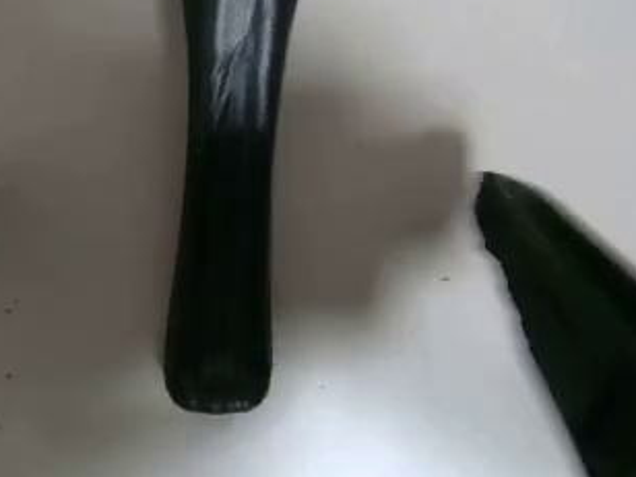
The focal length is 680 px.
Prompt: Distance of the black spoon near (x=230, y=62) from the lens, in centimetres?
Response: 11.8

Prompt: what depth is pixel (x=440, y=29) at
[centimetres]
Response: 14.3

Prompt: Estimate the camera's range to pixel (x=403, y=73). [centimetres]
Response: 14.3

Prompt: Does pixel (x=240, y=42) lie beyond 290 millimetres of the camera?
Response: no

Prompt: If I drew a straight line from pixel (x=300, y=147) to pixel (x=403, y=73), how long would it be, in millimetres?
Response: 26

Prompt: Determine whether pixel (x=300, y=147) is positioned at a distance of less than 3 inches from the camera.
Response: no

